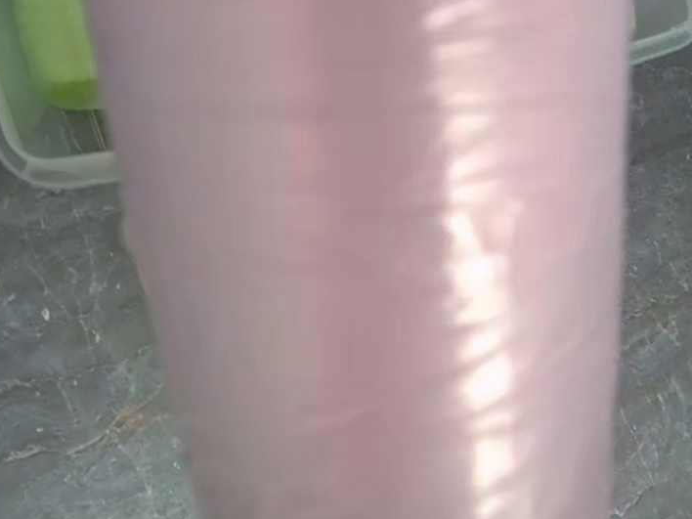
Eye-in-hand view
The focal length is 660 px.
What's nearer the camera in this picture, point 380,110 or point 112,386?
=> point 380,110
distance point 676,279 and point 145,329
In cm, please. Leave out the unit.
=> 29.5
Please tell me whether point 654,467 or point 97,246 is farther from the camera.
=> point 654,467
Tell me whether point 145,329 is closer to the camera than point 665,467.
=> Yes.
